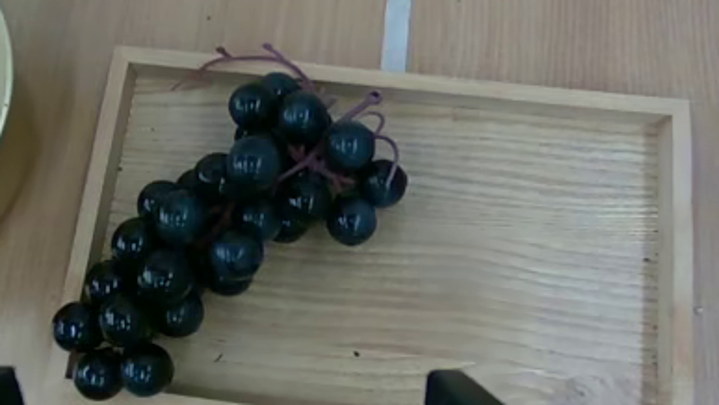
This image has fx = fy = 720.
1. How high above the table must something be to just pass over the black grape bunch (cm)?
6.8 centimeters.
